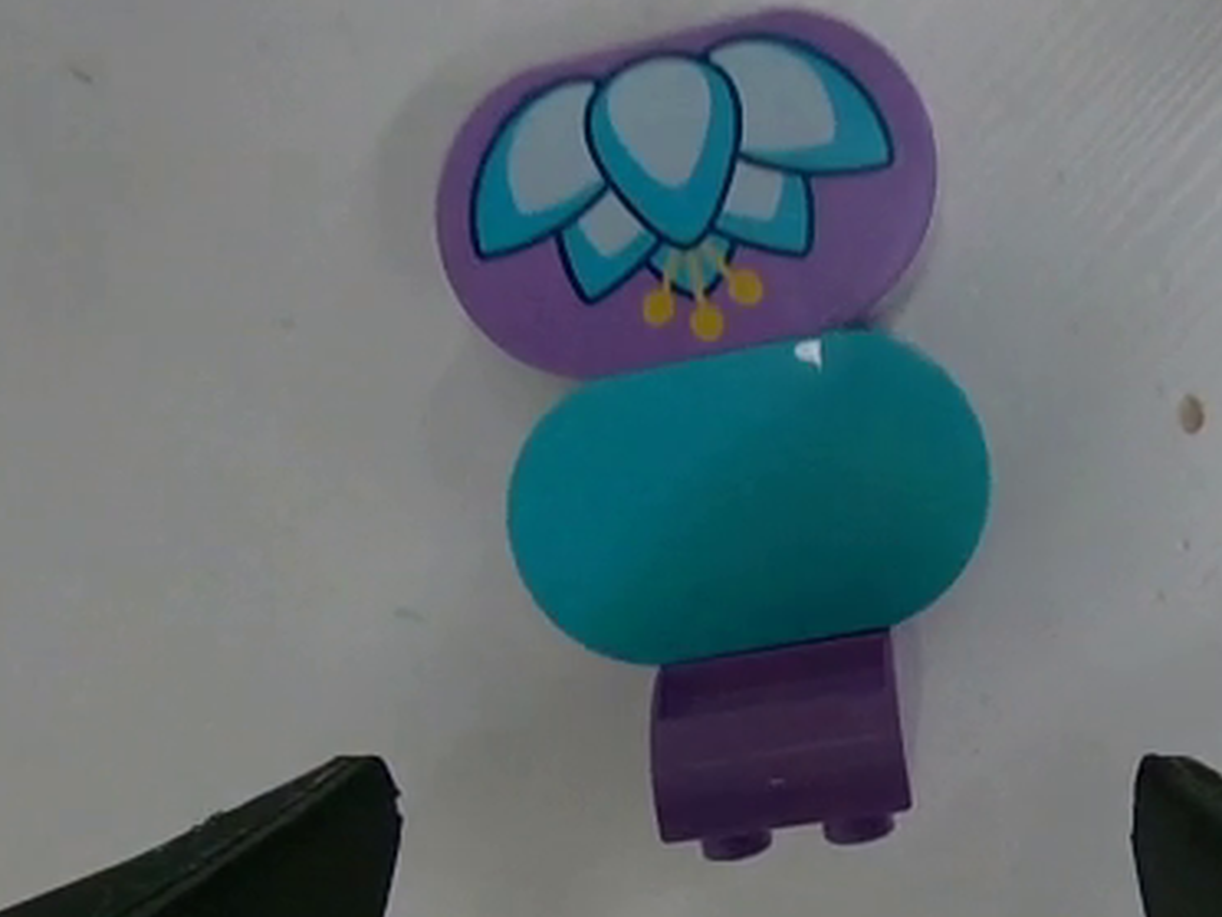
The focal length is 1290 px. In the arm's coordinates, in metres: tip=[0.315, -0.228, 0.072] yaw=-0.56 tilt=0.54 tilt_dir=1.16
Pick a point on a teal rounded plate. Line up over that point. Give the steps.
Teal rounded plate: at (776, 494)
Going straight down, the gripper lands at: (762, 750)
Error right in the picture: about 0.000 m
Error up in the picture: about 0.027 m
Picture right, in the arm's axes = (cos(yaw), sin(yaw)) = (cos(-0.56), sin(-0.56)) = (0.847, -0.531)
Picture up, in the arm's axes = (-sin(yaw), cos(yaw)) = (0.531, 0.847)
Move = error right * picture right + error up * picture up = 0.000 * (0.847, -0.531) + 0.027 * (0.531, 0.847) = (0.014, 0.023) m
Goal = tip + move = (0.315, -0.228) + (0.014, 0.023) = (0.329, -0.205) m
Length of the move = sqrt(0.014^2 + 0.023^2) = 0.027 m
Lined up before the move (within 0.02 m)? 0.027 >= 0.02, so no
